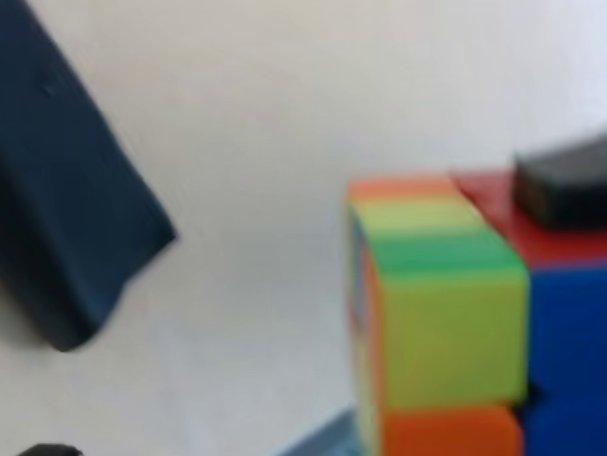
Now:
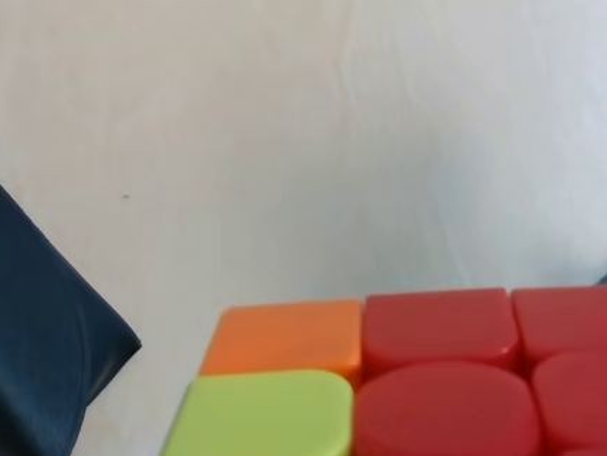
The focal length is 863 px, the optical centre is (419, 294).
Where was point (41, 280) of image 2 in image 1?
[99, 159]
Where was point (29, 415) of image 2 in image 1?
[78, 276]
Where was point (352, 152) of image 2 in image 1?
[382, 93]
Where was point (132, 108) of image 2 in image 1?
[190, 20]
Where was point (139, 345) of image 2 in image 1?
[174, 236]
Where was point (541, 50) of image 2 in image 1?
[564, 25]
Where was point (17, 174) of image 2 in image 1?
[83, 64]
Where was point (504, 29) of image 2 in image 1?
[532, 0]
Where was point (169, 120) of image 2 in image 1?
[221, 36]
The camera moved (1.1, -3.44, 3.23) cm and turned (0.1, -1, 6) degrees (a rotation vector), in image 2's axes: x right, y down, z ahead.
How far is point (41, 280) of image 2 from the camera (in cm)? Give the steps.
In image 1: (99, 159)
Lens distortion: small
Corrected for the turn = (99, 159) rotated by (-0.1, 1, -6) degrees = (104, 195)
Disparity in y = 195 - 280 = -85 px
Pixels from centre = 195 - 294 = -99 px
Depth = (focal length · move down - pixels from centre · move ahead) / disparity = (863 · (-3.44) - (-99) · 3.23) / (-85) = (-2968.72 - (-319.77)) / (-85) = -2648.95 / (-85) = 31.2 cm
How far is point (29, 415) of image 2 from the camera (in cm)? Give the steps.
In image 1: (78, 276)
Lens distortion: small
Corrected for the turn = (78, 276) rotated by (-0.1, 1, -6) degrees = (95, 312)
Disparity in y = 312 - 415 = -103 px
Pixels from centre = 312 - 294 = 18 px
Depth = (focal length · move down - pixels from centre · move ahead) / disparity = (863 · (-3.44) - 18 · 3.23) / (-103) = (-2968.72 - 58.14) / (-103) = -3026.86 / (-103) = 29.4 cm
